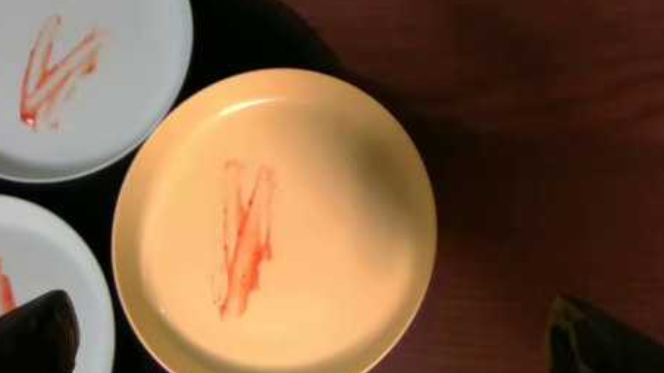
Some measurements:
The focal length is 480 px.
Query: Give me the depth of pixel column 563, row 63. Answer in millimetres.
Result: It's roughly 319 mm from the lens.
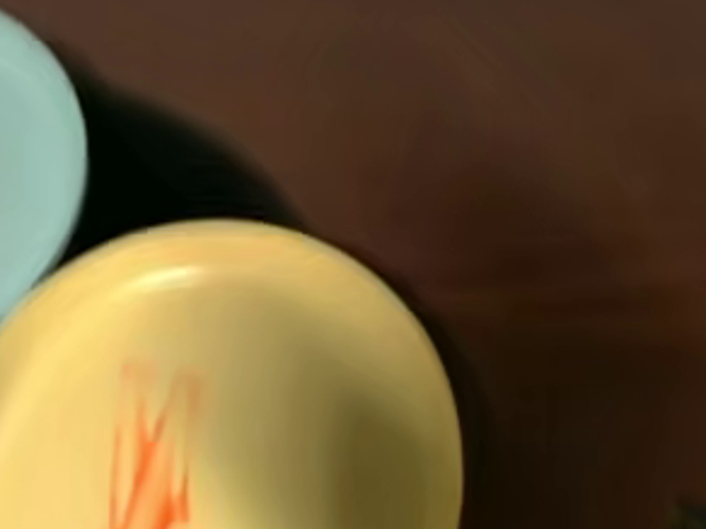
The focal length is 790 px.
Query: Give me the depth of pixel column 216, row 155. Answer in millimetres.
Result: It's roughly 358 mm from the lens.
